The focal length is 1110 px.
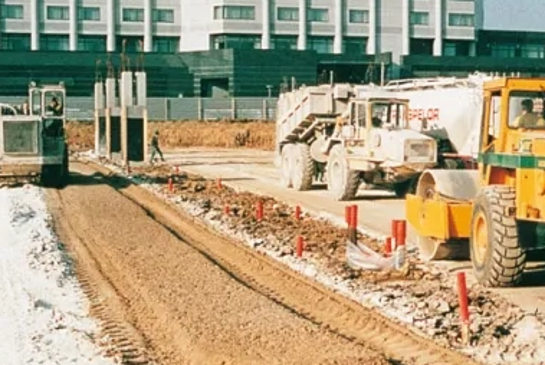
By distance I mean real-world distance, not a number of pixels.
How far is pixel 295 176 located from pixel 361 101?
16.5ft

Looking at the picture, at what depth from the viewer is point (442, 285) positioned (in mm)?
14233

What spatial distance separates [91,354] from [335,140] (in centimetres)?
1761

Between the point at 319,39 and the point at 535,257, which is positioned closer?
the point at 535,257

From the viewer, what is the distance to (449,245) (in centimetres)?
1596

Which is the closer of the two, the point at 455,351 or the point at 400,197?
the point at 455,351

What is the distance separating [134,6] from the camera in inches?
2875

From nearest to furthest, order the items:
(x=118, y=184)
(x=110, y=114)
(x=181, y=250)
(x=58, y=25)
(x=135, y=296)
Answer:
1. (x=135, y=296)
2. (x=181, y=250)
3. (x=118, y=184)
4. (x=110, y=114)
5. (x=58, y=25)

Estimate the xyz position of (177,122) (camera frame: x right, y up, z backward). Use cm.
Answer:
(-506, 322, -6074)

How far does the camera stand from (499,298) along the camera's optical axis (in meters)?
13.1

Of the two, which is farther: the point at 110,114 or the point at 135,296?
the point at 110,114

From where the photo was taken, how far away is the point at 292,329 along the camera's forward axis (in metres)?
11.4

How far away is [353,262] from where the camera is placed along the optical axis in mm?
15662

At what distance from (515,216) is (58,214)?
12446 mm

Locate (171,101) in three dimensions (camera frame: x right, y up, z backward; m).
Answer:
(-5.70, 4.65, -64.46)

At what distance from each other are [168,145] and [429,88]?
34.6m

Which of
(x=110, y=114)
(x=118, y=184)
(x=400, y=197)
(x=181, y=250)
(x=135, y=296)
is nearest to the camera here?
(x=135, y=296)

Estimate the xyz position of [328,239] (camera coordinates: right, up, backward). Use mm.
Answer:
(965, -975, -19040)

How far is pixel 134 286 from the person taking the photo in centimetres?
1444

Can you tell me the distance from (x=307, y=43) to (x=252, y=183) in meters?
42.0

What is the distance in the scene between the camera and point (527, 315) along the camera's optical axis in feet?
39.5

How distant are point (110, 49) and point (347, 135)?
4751 centimetres

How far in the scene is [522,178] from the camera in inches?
524
